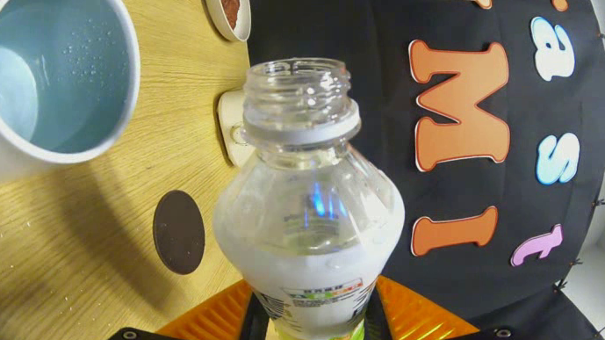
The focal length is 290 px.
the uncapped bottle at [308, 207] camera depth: 7.9 centimeters.
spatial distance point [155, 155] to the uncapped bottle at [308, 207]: 26.5 centimeters.
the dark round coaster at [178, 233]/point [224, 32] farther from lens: Point [224, 32].
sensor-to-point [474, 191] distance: 69.8 centimeters.
